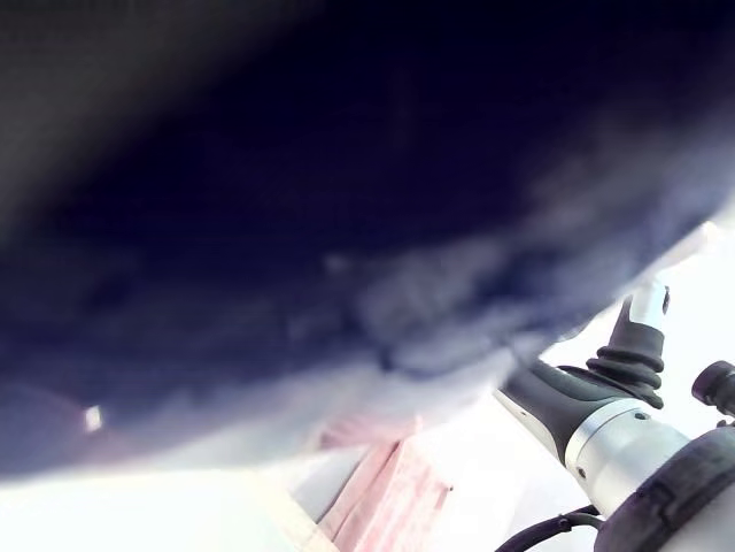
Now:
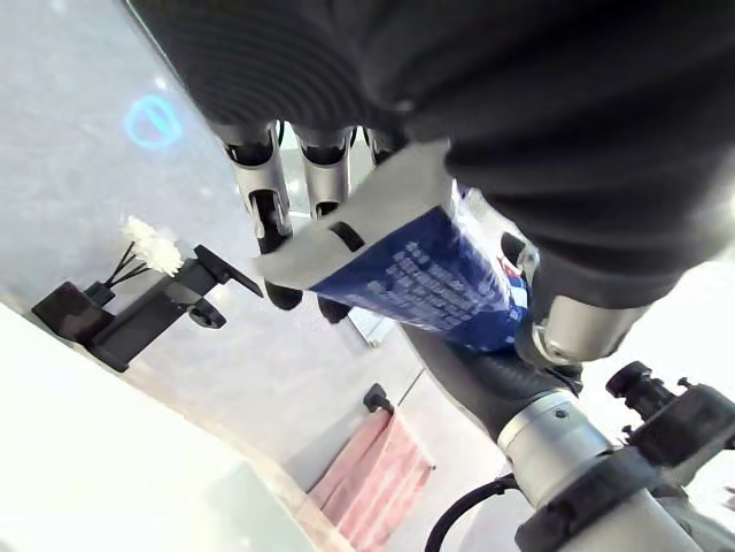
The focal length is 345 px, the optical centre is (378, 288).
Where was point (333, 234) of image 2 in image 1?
moved
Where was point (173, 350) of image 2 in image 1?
hidden
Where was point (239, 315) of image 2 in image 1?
hidden
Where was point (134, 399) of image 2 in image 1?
hidden
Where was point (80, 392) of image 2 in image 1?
hidden
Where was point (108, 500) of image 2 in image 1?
[103, 539]
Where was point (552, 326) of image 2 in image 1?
moved
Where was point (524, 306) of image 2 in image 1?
moved
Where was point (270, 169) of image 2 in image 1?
moved
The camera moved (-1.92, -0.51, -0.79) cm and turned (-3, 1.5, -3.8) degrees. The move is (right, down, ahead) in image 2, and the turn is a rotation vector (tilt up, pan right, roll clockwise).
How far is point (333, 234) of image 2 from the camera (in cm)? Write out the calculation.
Match in image 1: it moved, so can't triangulate
Estimated depth ≈ 7.3 cm
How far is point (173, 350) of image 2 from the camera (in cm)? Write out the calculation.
Match in image 1: hidden, so can't triangulate
Estimated depth ≈ 47.3 cm
